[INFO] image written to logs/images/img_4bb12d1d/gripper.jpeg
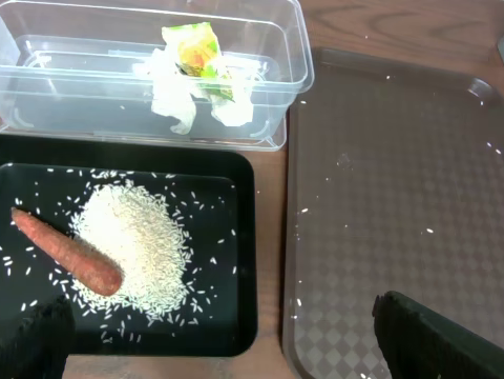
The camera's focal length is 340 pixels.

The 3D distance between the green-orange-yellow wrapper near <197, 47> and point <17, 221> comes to 257 millimetres.
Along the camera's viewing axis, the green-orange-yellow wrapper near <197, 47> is 375 millimetres out.
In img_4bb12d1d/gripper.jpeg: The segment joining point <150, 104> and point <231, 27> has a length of 147 millimetres.
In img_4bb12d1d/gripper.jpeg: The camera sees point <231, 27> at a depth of 390 millimetres.
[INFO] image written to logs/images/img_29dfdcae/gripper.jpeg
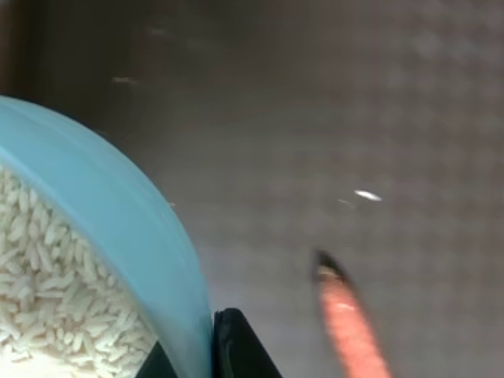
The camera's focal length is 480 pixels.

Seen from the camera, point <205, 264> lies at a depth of 223 millimetres.
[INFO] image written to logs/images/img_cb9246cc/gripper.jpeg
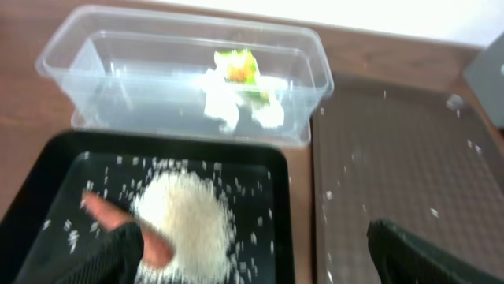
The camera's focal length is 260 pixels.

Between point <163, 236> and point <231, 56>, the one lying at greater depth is point <231, 56>.
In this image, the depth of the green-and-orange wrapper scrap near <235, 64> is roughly 373 millimetres.
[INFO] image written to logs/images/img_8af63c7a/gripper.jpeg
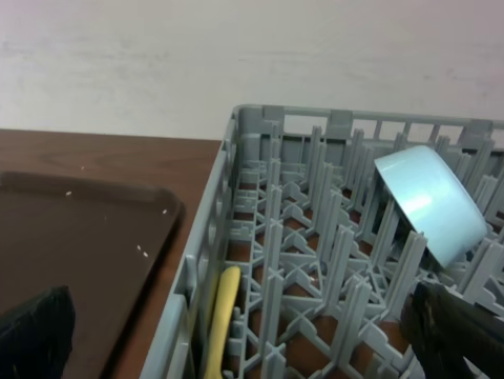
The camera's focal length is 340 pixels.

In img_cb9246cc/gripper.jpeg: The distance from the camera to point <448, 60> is 558 millimetres.
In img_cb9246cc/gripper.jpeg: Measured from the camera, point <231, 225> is 295 millimetres away.
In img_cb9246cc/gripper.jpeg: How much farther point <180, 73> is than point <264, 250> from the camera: 138 millimetres.
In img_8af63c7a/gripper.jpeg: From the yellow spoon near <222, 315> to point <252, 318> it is 37 millimetres.
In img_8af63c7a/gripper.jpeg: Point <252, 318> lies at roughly 286 millimetres from the camera.
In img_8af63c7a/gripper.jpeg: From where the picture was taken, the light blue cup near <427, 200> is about 287 millimetres away.
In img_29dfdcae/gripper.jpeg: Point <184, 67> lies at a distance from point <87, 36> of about 45 millimetres.
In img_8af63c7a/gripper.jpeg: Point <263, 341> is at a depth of 239 millimetres.
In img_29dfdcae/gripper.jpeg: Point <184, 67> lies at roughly 213 millimetres from the camera.
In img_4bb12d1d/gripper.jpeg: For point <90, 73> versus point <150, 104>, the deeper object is point <150, 104>.
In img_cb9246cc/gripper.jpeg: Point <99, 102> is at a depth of 299 millimetres.
